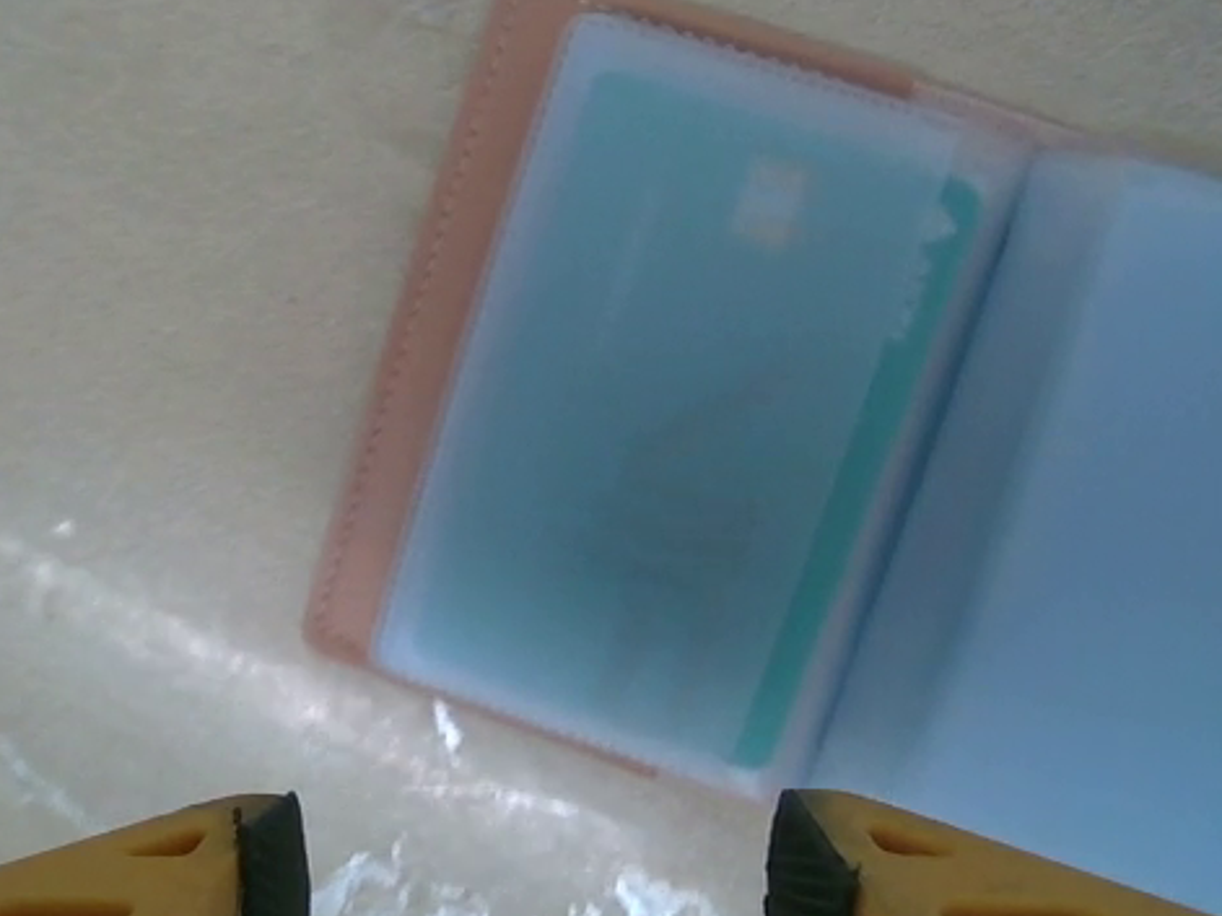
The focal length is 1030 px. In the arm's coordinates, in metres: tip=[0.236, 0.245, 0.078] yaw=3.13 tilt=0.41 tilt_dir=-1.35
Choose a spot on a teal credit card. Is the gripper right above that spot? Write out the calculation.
Teal credit card: pixel (730, 271)
Where the gripper would land: (577, 682)
Gap right in the image ~ 0.020 m
Gap up in the image ~ 0.058 m
Image right, in the arm's axes = (cos(yaw), sin(yaw)) = (cos(3.13), sin(3.13)) = (-1.000, 0.012)
Image up, in the arm's axes = (-sin(yaw), cos(yaw)) = (-0.012, -1.000)
Move = gap right * image right + gap up * image up = 0.020 * (-1.000, 0.012) + 0.058 * (-0.012, -1.000) = (-0.021, -0.058) m
New position = tip + move = (0.236, 0.245) + (-0.021, -0.058) = (0.215, 0.187) m
Length of the move = sqrt((-0.021)**2 + (-0.058)**2) = 0.062 m
Lined up (within 0.02 m)? 0.062 >= 0.02, so no
